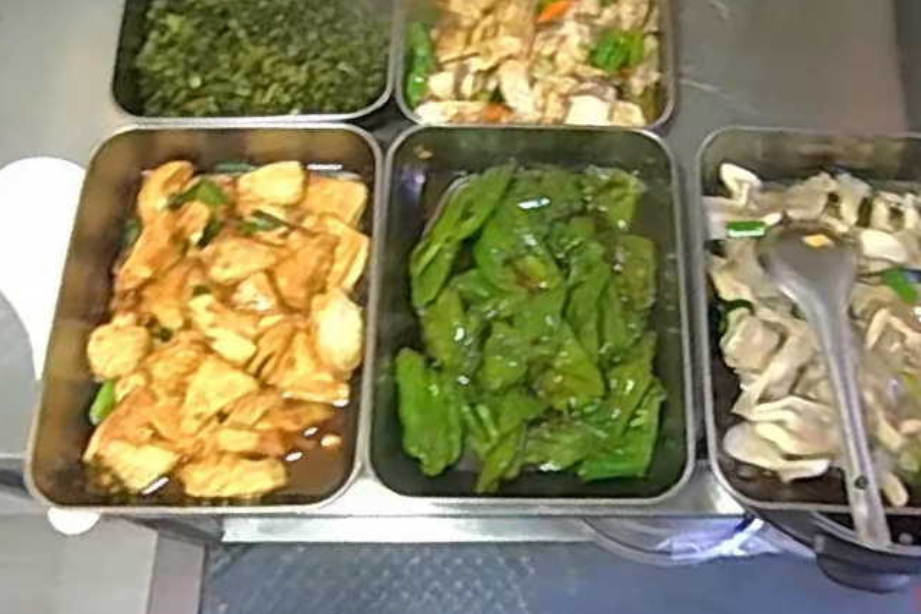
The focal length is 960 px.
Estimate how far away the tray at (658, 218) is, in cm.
65.8
